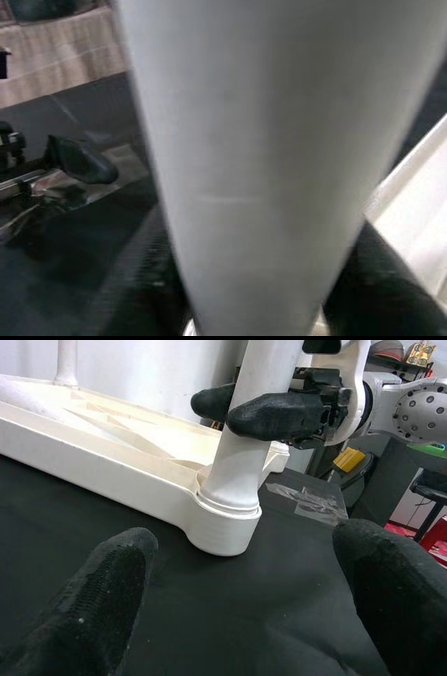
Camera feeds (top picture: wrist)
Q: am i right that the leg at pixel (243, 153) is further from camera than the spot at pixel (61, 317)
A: no
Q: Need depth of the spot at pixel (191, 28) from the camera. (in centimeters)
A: Looks like 4.4 cm.
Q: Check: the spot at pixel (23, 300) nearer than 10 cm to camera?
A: no
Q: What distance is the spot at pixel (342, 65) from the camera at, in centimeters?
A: It's about 4.3 cm away.
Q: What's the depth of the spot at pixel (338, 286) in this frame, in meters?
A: It's about 0.063 m away.
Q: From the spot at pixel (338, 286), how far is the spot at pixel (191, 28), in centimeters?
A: About 6.1 cm apart.
